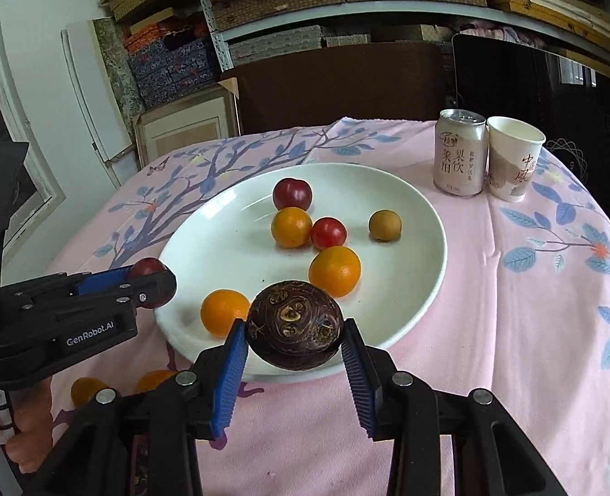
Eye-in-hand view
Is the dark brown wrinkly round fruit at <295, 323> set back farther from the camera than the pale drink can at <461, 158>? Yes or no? No.
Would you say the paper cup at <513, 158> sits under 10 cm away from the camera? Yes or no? No.
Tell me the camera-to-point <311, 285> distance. Roughly 12.1 cm.
